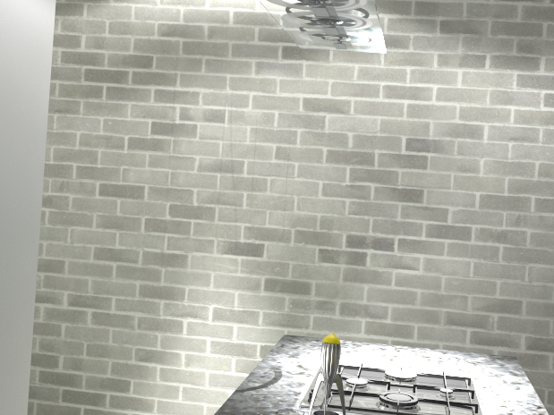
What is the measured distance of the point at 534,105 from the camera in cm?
393

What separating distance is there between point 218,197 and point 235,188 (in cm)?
10

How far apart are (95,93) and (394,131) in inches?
64.2

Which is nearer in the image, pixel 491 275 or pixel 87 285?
pixel 491 275

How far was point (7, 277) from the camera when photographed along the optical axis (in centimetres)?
301

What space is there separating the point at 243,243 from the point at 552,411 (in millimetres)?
1783

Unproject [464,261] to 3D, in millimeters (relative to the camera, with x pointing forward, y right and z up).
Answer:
(4015, 957, -275)

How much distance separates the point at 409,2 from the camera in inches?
159

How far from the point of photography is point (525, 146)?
12.9ft

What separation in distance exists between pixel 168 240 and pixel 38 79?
4.61 ft

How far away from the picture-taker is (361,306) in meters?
4.11

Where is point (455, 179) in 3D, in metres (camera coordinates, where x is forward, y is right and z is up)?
(4.01, 0.91, 0.14)

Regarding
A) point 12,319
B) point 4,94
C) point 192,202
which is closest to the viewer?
point 4,94

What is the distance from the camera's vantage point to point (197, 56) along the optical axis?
13.9ft

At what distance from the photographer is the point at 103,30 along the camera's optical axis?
4316 millimetres

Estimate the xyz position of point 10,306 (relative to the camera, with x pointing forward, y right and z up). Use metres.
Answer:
(3.05, -1.00, -0.37)

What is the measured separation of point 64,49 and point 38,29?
132 centimetres

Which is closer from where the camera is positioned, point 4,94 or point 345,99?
point 4,94

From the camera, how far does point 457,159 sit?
4005mm

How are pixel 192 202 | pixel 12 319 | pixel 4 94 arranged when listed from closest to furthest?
pixel 4 94 → pixel 12 319 → pixel 192 202

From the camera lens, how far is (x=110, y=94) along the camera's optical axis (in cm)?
432

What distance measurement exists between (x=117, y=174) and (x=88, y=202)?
224 mm

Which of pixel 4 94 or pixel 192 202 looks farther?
pixel 192 202
